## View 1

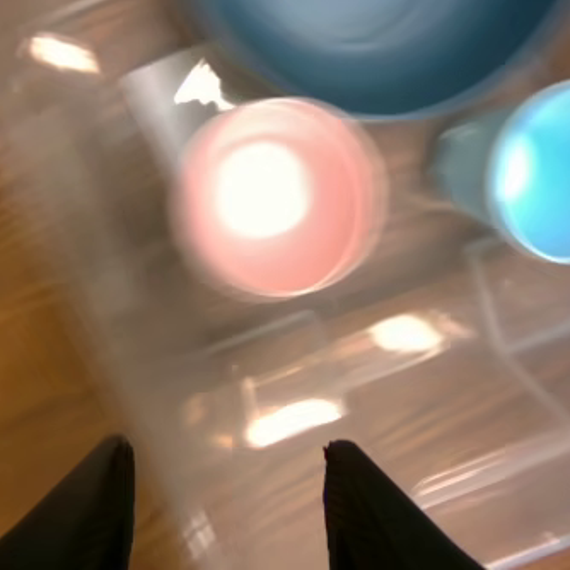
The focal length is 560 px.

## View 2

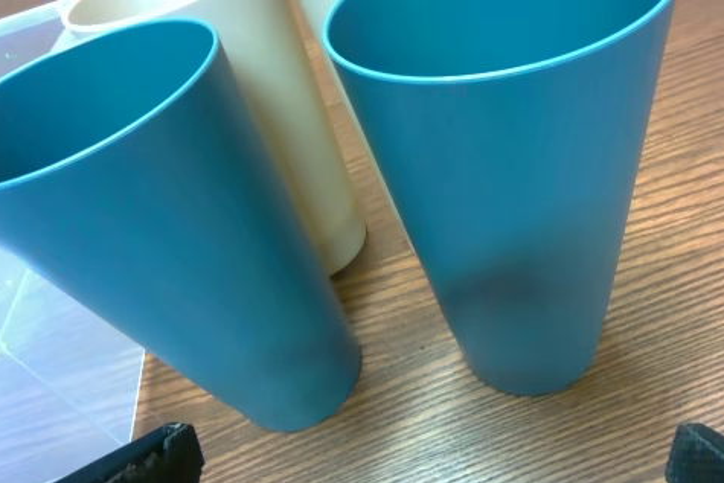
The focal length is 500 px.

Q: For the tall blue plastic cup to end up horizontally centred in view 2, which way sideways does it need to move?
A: Right.
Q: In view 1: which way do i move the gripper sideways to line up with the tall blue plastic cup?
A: Right.
